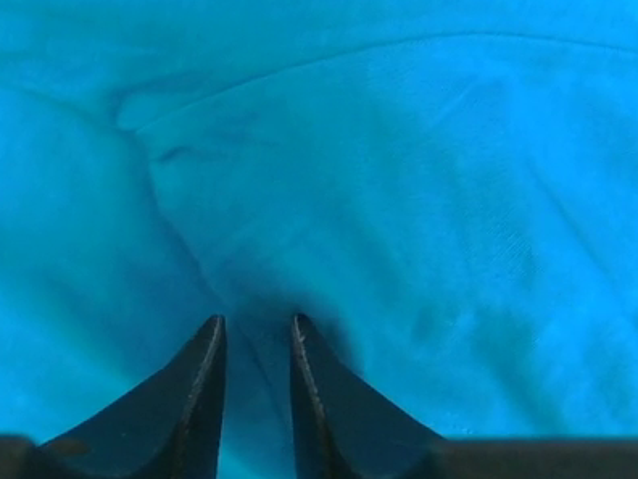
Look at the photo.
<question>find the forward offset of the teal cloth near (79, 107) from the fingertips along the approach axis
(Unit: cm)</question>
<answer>Roughly 2.9 cm.</answer>
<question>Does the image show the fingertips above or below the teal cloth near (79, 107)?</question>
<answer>Below.</answer>
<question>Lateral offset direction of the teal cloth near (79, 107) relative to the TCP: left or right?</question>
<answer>Left.</answer>
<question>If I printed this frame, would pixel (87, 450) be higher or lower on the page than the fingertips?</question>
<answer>Lower.</answer>
